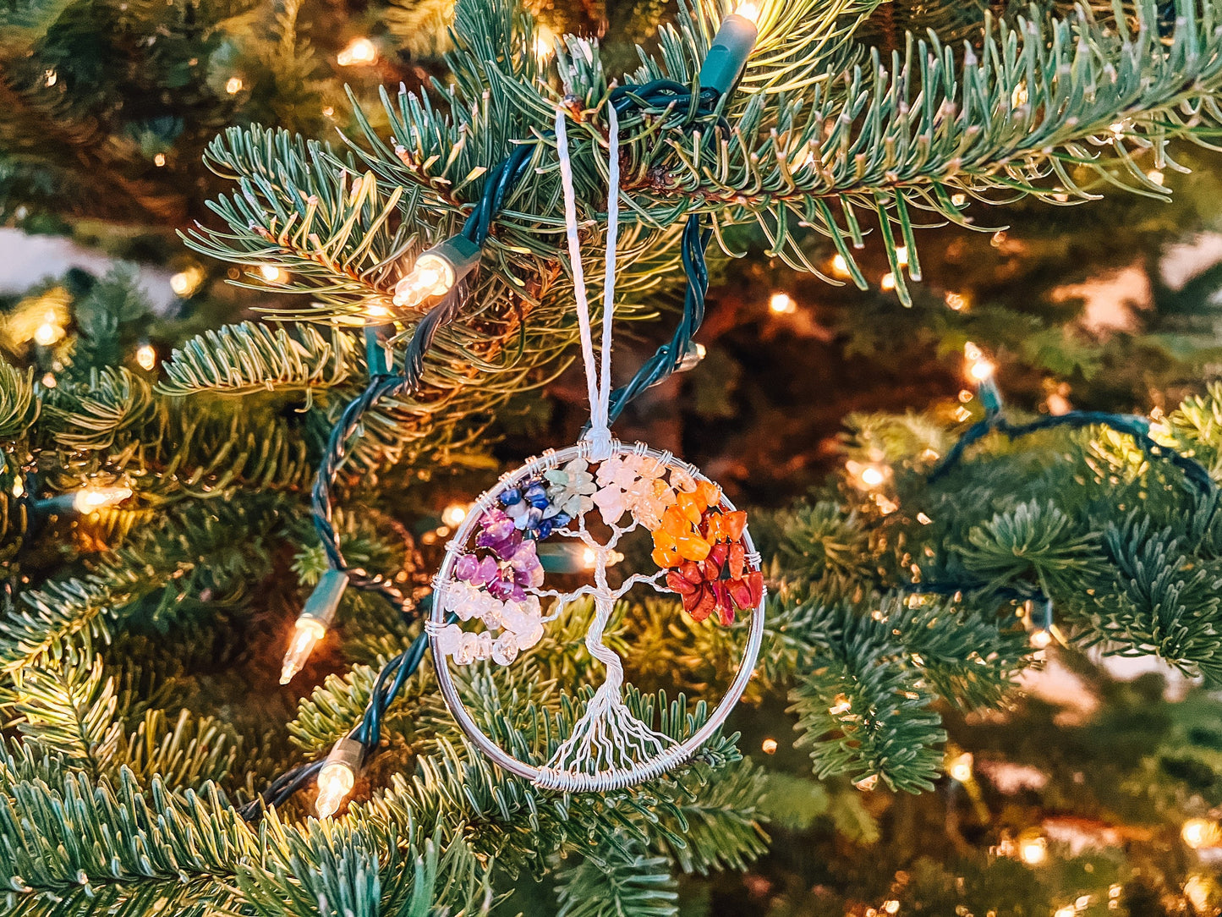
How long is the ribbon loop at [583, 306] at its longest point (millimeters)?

Approx. 82 mm

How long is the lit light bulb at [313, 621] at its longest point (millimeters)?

Approx. 33 mm

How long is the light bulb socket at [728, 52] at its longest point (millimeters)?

Approx. 16 mm

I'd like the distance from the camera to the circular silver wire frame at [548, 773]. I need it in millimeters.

Approx. 204 mm

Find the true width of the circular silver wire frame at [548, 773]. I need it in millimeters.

Approx. 80 mm

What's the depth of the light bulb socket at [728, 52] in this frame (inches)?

Approx. 6.8 in

